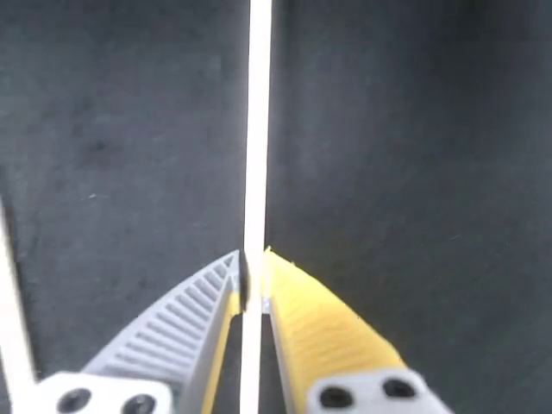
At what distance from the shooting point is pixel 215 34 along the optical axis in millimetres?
173

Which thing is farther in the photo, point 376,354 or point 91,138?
point 91,138

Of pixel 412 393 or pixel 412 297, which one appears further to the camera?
pixel 412 297

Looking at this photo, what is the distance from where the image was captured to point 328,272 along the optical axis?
7.49 inches

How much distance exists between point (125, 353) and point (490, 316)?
188 mm

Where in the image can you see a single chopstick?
[257, 129]

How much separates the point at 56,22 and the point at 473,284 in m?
0.230

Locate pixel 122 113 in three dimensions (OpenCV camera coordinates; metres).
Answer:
(-0.068, -0.040, 0.173)

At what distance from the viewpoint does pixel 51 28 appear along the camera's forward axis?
167 mm

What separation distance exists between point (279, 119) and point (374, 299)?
0.328ft

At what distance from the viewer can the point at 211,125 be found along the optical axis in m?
0.177

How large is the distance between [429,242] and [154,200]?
0.440ft

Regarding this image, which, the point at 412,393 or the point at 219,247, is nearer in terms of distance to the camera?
the point at 412,393

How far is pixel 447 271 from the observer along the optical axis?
7.76 inches

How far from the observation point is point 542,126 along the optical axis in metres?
0.196

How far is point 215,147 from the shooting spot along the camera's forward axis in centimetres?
17.8

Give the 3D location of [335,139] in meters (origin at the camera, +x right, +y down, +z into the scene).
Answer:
(0.029, -0.031, 0.186)

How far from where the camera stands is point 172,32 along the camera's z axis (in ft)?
0.561
